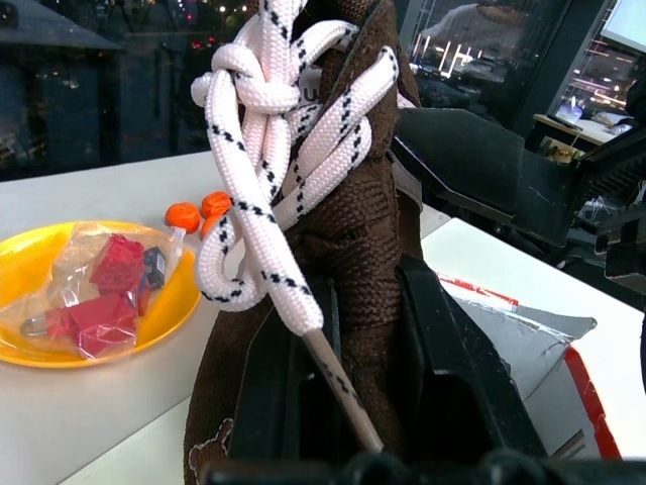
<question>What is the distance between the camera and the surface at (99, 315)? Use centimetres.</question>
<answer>31.2</answer>
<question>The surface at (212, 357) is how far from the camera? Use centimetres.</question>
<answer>9.6</answer>
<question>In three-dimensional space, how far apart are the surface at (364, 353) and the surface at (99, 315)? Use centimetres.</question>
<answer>30.8</answer>
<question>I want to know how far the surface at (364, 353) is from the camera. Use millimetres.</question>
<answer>69</answer>
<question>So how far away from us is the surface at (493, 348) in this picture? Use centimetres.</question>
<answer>6.4</answer>
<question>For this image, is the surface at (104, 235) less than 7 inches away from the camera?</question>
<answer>No</answer>
